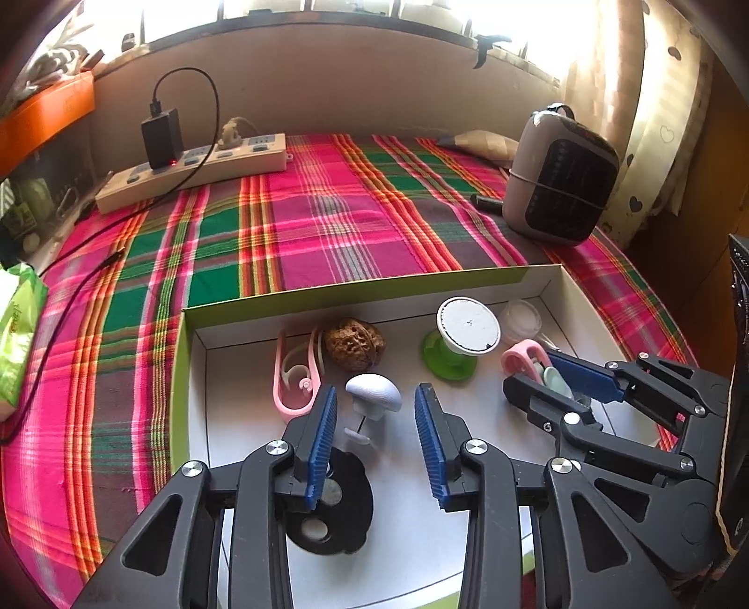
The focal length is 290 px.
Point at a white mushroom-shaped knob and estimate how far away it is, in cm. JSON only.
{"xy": [375, 396], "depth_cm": 11.6}
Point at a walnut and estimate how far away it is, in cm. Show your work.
Position in the image: (355, 343)
Endpoints: (338, 321), (371, 366)
Span in pixels = √((371 - 338)² + (366 - 321)²) = 56 px
Actual span ≈ 2.7 cm
Depth = focal length · actual span / span in pixels = 290 · 2.7 / 56 = 14.0 cm
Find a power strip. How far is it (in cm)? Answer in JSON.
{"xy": [258, 155], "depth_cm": 25.7}
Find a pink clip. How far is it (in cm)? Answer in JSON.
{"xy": [295, 385], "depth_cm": 12.2}
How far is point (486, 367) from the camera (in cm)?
15.7
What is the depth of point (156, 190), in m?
0.234
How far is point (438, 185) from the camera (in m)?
0.302
